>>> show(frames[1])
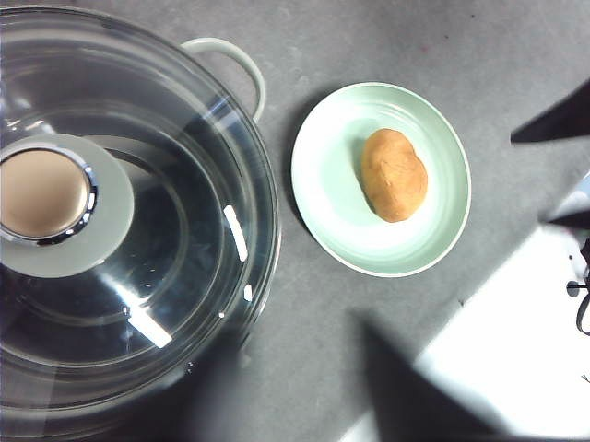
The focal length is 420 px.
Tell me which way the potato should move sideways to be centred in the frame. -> left
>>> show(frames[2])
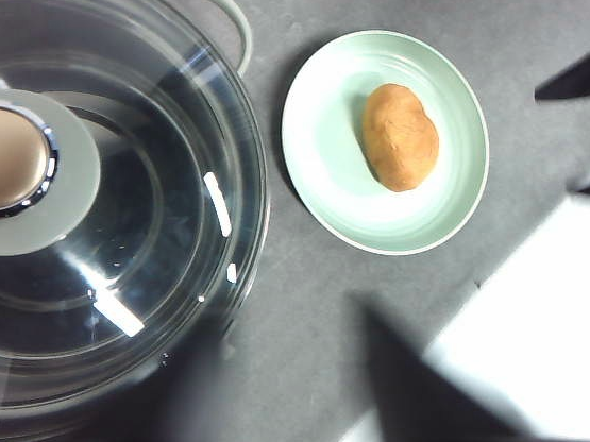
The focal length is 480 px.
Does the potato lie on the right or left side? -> right
